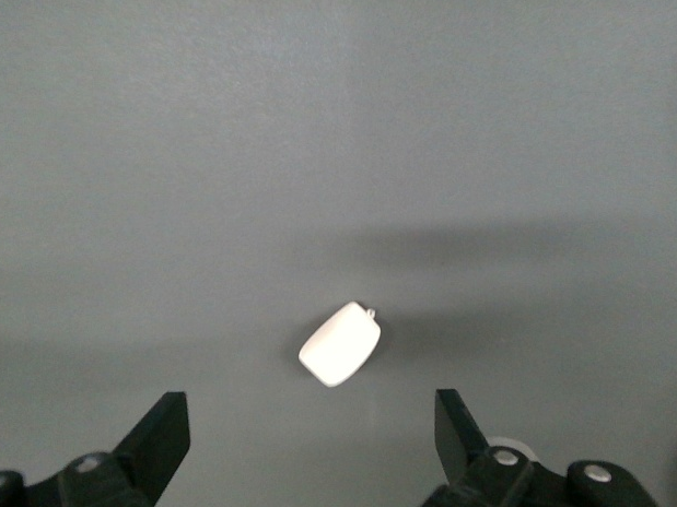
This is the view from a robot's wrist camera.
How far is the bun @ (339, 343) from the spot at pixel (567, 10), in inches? 11.1
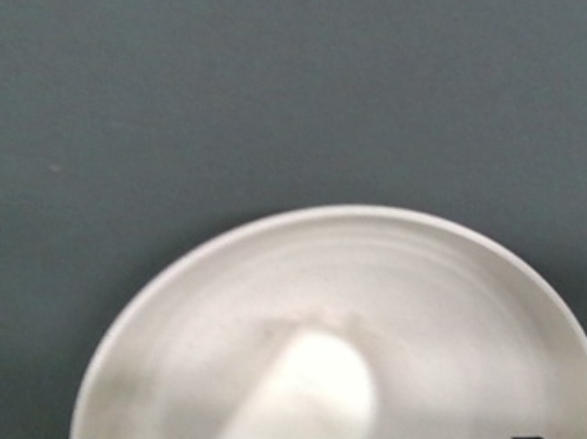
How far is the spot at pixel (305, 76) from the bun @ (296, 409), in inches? 5.1
